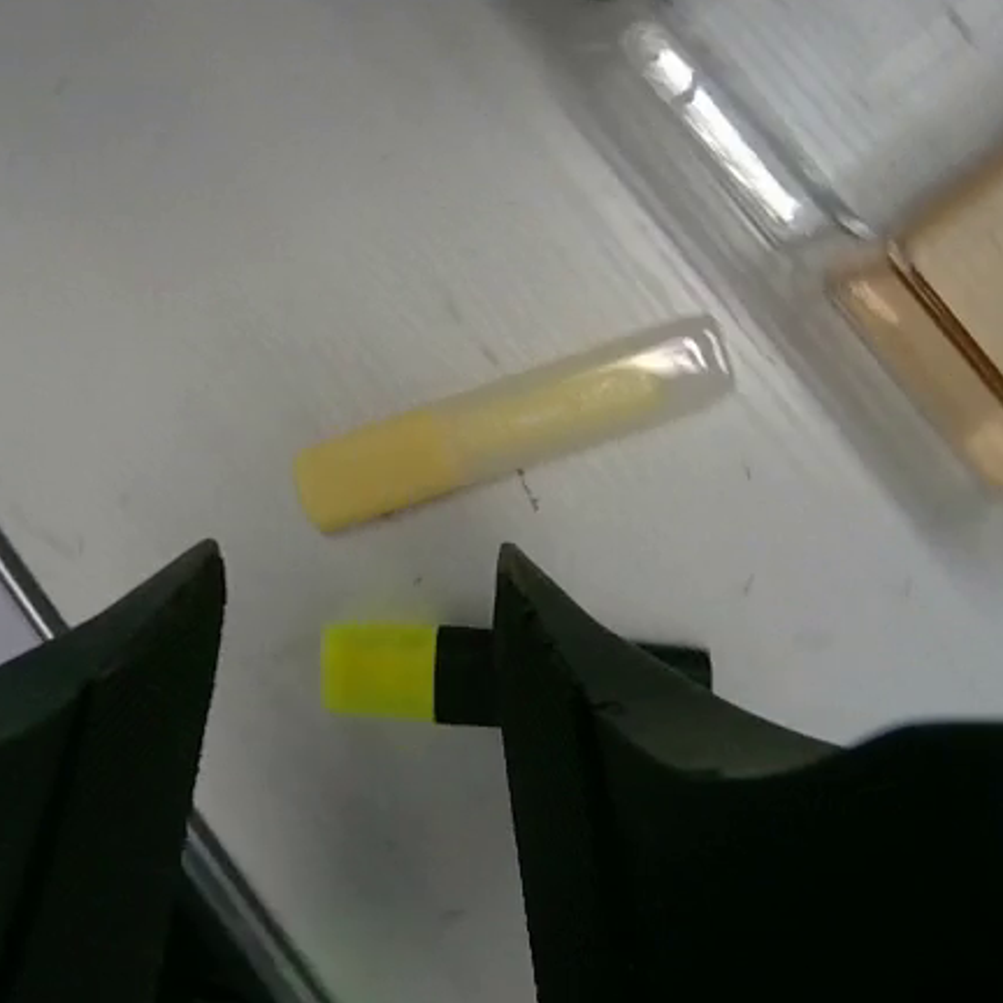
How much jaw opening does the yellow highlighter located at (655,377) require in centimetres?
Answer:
About 2.3cm.
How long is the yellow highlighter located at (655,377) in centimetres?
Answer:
11.8cm or so.
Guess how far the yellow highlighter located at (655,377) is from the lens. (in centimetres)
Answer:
24.1cm from the camera.
